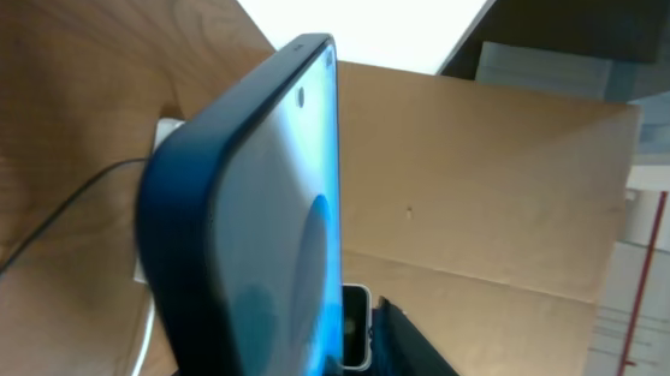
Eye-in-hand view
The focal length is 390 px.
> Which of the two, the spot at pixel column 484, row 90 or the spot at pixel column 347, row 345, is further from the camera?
I'd go with the spot at pixel column 484, row 90.
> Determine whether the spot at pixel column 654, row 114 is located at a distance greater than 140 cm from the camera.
Yep.
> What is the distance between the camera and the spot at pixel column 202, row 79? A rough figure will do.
I'd estimate 55 cm.
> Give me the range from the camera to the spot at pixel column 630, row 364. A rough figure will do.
270 cm, roughly.
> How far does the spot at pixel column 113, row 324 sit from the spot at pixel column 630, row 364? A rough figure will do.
roughly 335 cm
